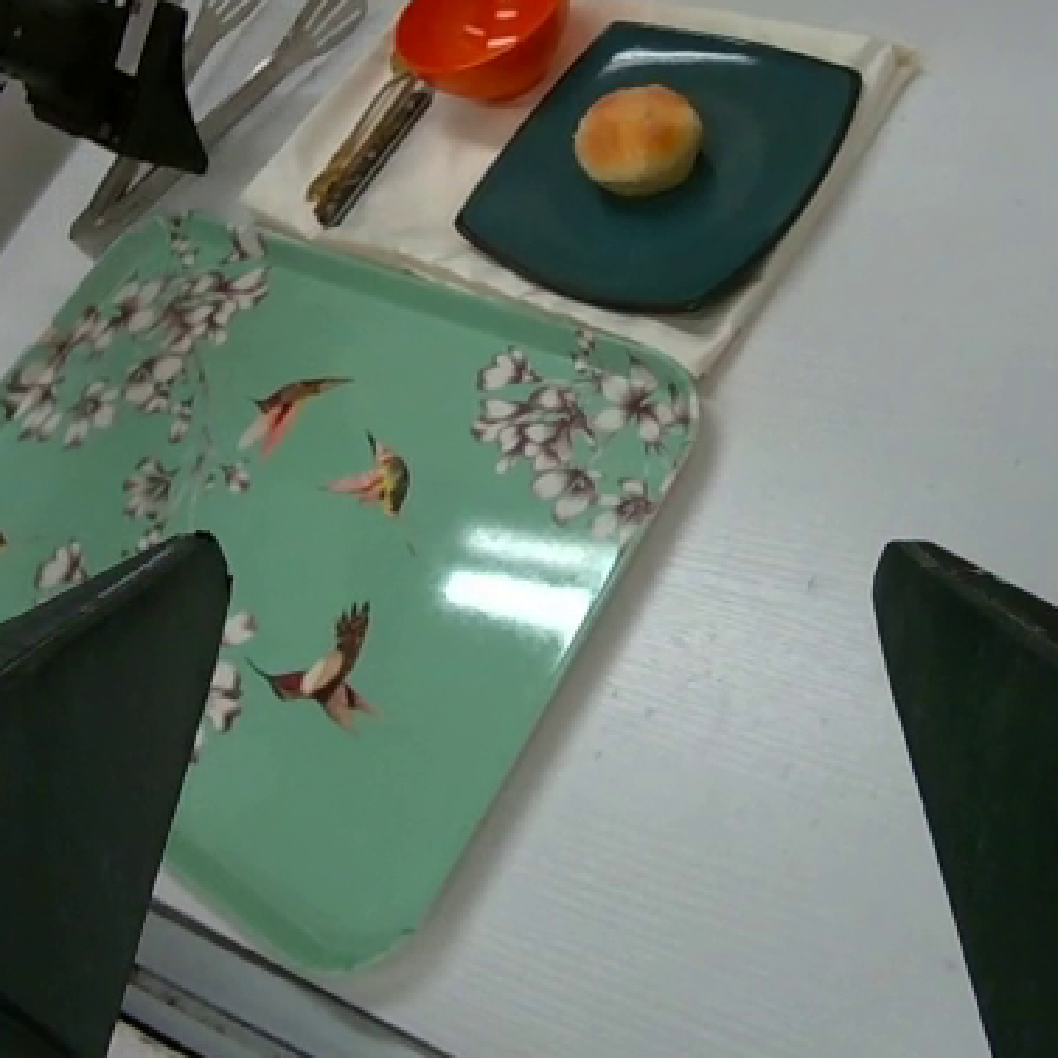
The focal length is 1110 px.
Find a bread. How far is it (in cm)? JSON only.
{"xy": [644, 130], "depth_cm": 56.6}
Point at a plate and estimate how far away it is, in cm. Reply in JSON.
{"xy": [660, 256], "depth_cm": 55.4}
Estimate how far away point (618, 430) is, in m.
0.53
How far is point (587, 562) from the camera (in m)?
0.49
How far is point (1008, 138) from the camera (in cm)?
54.1
